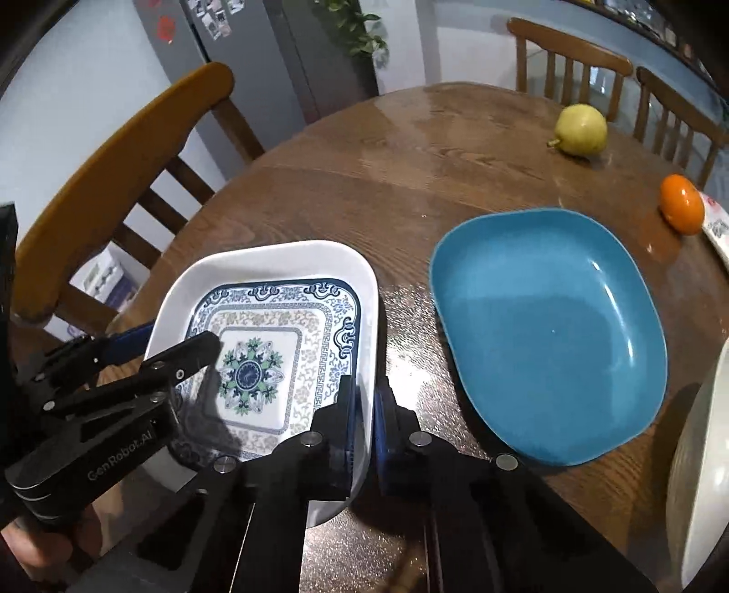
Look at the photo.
When the table at (410,174) and the blue plate at (546,329) are compared by distance to the camera, the closer is the blue plate.
When the patterned square plate at (273,336) and the surface at (593,416) are compared by distance to the camera, the closer is the surface at (593,416).
When the surface at (394,444) and the surface at (292,330) are compared by distance to the camera, the closer is the surface at (394,444).
When the surface at (488,356) and the surface at (254,268) are compared by distance to the camera, the closer is the surface at (488,356).
Relative to the camera, the surface at (276,429) sits at a depth of 0.126 m.
From where the picture was taken, the surface at (179,365) is about 0.118 m away.
